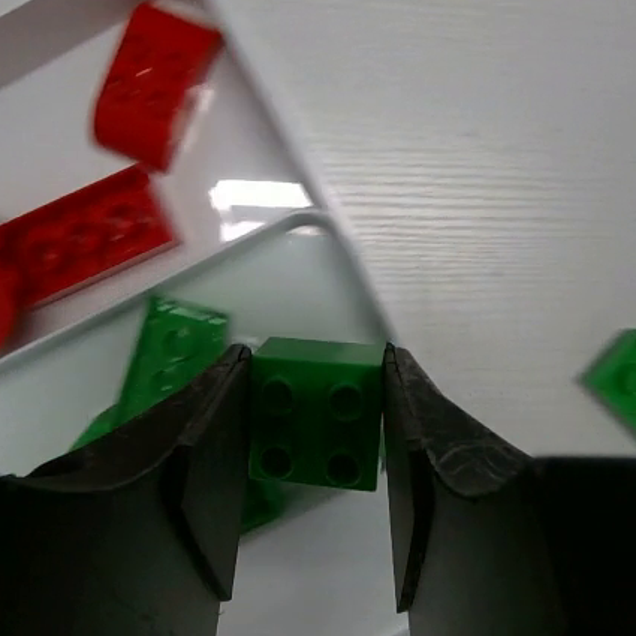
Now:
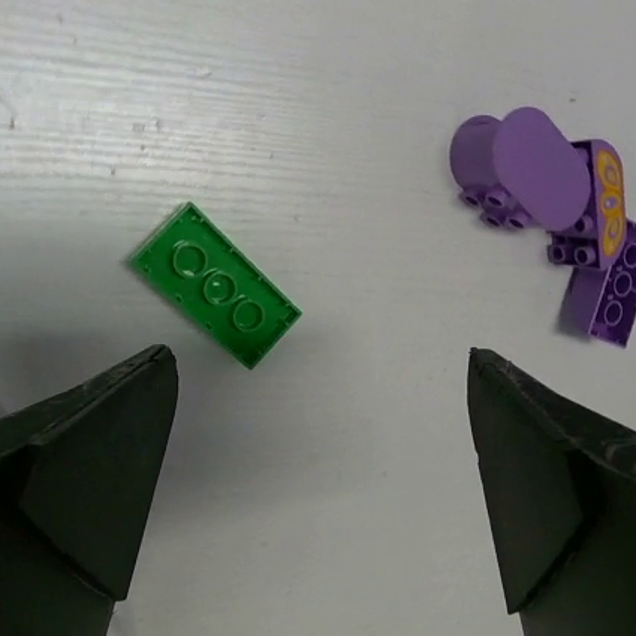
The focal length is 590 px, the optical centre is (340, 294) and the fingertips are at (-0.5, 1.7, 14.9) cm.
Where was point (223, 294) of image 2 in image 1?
out of view
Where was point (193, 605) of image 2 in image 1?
out of view
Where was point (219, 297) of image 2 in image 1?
out of view
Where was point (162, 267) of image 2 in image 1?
[609, 384]
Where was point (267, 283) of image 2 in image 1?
out of view
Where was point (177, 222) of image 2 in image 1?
[626, 346]
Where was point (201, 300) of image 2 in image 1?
out of view
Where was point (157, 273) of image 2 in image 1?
[608, 390]
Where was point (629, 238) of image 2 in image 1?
out of view
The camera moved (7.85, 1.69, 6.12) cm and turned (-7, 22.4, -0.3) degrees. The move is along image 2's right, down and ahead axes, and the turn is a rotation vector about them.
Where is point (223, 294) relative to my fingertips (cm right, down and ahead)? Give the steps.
Match in image 1: out of view, so can't triangulate
Depth ≈ 23.1 cm
Right of the camera = (x − centre x) × depth ÷ focal length = (223 − 340) × 23.1 ÷ 590 = -4.6 cm
Down from the camera = (y − centre y) × depth ÷ focal length = (294 − 294) × 23.1 ÷ 590 = 0.0 cm
Offset = (right, down, depth) − fingertips = (-4.6, 0.0, 23.1) − (-0.5, 1.7, 14.9) = (-4.1, -1.7, 8.2) cm
Between the fingers? no
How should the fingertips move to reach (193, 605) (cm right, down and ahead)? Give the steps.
Match in image 1: out of view, so can't triangulate
Depth ≈ 25.5 cm
Right of the camera ≈ -6.4 cm
Down from the camera ≈ 13.6 cm
Offset = (right, down, depth) − fingertips = (-6.4, 13.6, 25.5) − (-0.5, 1.7, 14.9) = (-5.9, 11.9, 10.6) cm
Between the fingers? no
